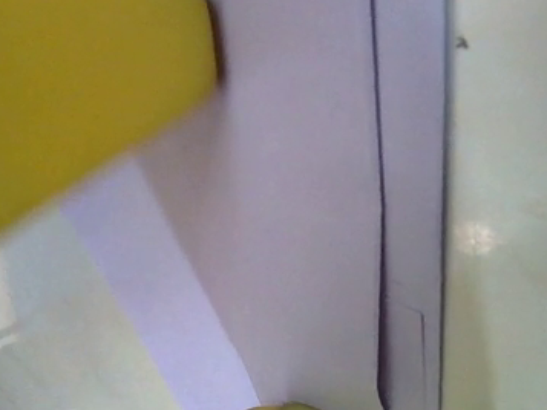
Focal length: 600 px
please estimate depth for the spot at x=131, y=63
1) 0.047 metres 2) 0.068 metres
2
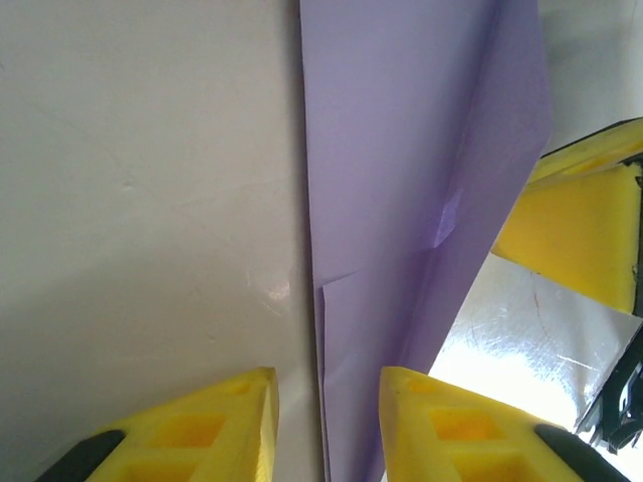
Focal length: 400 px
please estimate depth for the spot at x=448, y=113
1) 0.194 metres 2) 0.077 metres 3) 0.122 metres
3
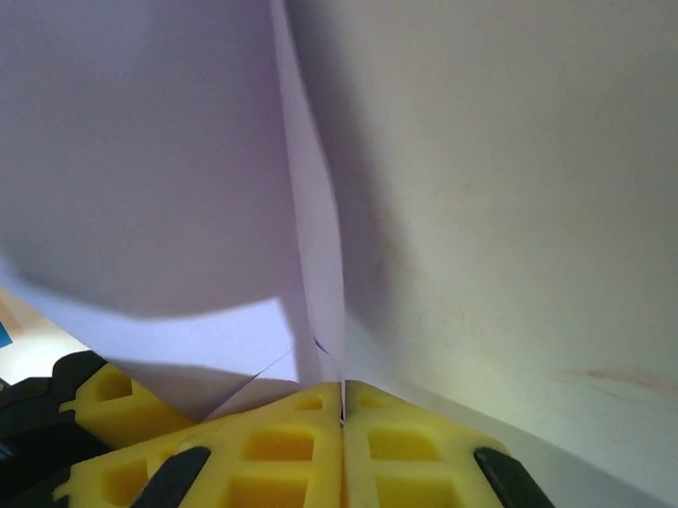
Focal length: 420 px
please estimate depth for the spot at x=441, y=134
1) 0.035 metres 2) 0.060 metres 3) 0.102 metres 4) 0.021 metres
2
